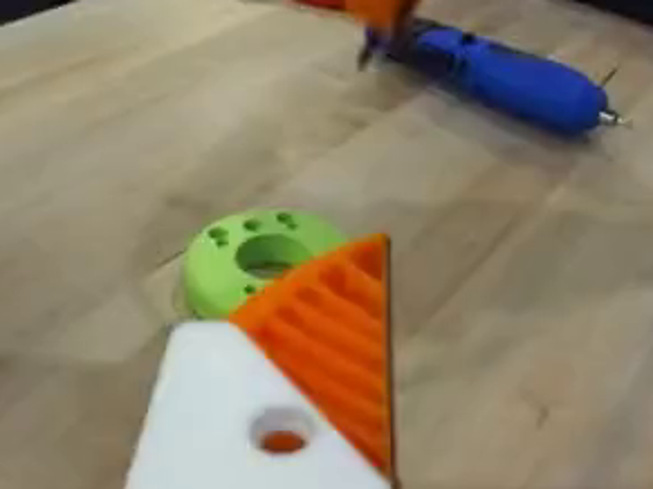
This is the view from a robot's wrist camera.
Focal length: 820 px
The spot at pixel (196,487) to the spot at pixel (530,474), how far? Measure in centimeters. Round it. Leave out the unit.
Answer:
25
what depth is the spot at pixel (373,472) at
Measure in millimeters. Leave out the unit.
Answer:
128
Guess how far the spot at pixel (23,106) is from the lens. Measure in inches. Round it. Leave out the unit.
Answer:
23
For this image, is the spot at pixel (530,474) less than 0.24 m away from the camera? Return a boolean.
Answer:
False
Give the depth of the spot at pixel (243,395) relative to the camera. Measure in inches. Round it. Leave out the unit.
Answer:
6
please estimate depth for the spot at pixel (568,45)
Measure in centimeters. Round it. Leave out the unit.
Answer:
71
